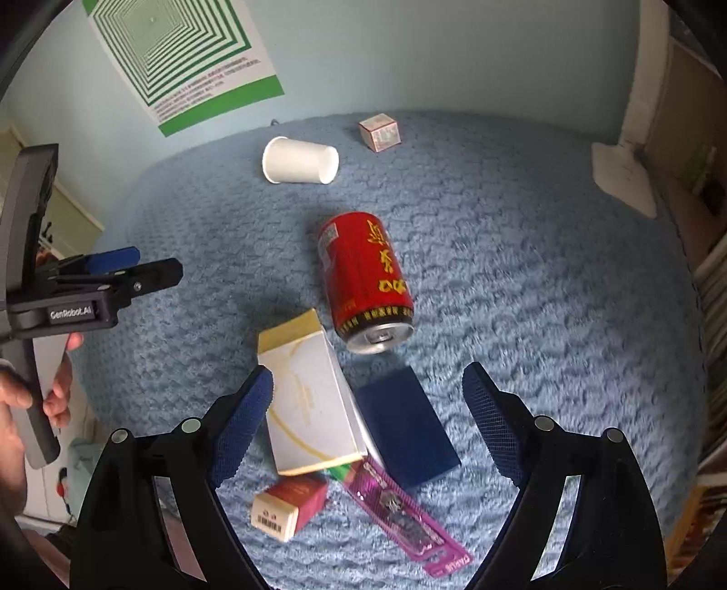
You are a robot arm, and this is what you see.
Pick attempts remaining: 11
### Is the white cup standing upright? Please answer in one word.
No

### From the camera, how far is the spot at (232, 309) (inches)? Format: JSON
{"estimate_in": 12.0}

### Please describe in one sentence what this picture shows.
A gripper is positioned over a textured blue surface holding a drink can, a paper cup, several boxes and a purple package, while a hand holds another gripper device at the left.

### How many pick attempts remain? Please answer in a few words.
11 pick attempts

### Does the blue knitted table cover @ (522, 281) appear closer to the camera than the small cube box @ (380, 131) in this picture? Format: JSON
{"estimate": true}

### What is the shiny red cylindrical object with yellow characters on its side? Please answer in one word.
Can

